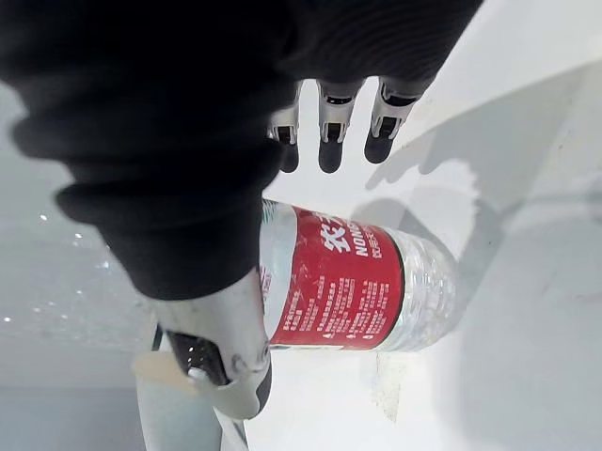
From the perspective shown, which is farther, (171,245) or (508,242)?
(508,242)

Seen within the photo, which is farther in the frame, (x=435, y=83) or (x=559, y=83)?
(x=435, y=83)

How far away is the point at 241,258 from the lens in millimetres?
56

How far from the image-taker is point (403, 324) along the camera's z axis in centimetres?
11.3

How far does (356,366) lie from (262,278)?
0.116 metres

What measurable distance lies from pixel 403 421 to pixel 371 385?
0.024 m

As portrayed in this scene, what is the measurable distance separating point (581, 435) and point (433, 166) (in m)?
0.119

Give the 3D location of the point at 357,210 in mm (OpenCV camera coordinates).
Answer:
(46, -17, 202)

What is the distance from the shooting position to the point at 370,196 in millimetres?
193

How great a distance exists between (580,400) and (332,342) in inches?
2.93

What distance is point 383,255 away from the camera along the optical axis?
112 millimetres

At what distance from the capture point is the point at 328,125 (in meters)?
0.133

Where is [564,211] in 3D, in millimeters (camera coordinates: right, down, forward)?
(91, -8, 95)

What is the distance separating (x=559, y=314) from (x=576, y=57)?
0.091 m

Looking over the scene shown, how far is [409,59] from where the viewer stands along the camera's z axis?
0.059m

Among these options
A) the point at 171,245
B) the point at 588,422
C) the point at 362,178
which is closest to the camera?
the point at 171,245

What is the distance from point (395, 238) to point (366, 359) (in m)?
0.081

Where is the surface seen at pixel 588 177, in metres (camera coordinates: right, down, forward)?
(0.095, -0.019, 0.091)

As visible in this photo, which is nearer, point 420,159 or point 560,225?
point 560,225

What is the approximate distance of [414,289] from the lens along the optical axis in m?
0.114

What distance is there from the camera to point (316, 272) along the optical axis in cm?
9.6

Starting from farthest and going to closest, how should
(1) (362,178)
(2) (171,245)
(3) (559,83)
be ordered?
1. (1) (362,178)
2. (3) (559,83)
3. (2) (171,245)

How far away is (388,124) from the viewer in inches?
4.75
